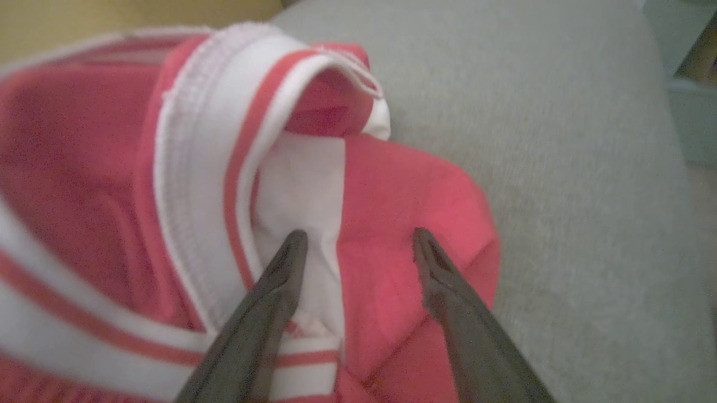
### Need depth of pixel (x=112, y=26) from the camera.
36.2 centimeters

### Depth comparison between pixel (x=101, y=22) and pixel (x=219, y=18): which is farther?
pixel (x=219, y=18)

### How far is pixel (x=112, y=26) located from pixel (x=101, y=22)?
1.6 centimeters

